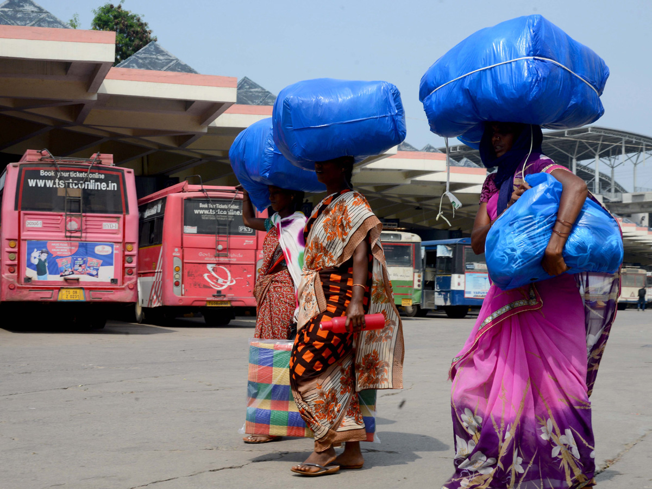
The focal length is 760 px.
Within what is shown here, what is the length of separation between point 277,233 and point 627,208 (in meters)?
64.8

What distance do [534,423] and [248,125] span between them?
20079mm

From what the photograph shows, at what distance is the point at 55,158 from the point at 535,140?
39.1 feet

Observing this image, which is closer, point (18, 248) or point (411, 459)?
point (411, 459)

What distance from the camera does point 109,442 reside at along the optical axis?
14.9 feet

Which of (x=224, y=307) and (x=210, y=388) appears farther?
(x=224, y=307)

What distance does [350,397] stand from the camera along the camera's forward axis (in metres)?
3.89

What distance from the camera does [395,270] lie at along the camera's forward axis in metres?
23.3

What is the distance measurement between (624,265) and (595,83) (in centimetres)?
4802

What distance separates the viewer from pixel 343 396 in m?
3.85

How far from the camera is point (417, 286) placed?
2459 cm

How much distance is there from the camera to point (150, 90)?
1905 cm

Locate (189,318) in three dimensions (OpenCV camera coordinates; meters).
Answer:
(-3.82, 2.07, 21.30)

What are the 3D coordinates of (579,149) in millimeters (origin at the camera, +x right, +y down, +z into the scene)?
(24118, -9073, 72438)

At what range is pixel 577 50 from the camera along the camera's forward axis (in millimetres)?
3152

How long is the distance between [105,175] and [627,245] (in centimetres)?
5451

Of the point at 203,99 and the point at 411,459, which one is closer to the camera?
the point at 411,459

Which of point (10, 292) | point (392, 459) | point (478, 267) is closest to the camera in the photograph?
point (392, 459)

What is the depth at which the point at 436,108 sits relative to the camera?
10.9 ft

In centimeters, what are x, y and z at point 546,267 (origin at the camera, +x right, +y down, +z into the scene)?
(83, 8, 287)

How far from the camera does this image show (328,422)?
12.4ft

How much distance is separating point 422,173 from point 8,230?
1900 centimetres

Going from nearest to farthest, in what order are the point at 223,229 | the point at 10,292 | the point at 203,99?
the point at 10,292 → the point at 223,229 → the point at 203,99
